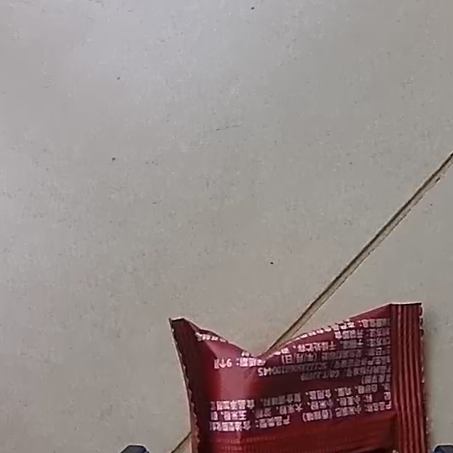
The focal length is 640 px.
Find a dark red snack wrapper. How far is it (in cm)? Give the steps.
Pixel: (300, 421)
Edge pixels: (191, 430), (426, 414)
Apparent size = √((426 - 191)² + (430 - 414)²) = 236 px
True size ≈ 6.3 cm
Distance from the camera = focal length × true size / apparent size = 640 × 6.3 / 236 = 17.1 cm
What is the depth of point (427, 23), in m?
0.184
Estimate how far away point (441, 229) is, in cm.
17.7
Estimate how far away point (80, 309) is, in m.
0.181
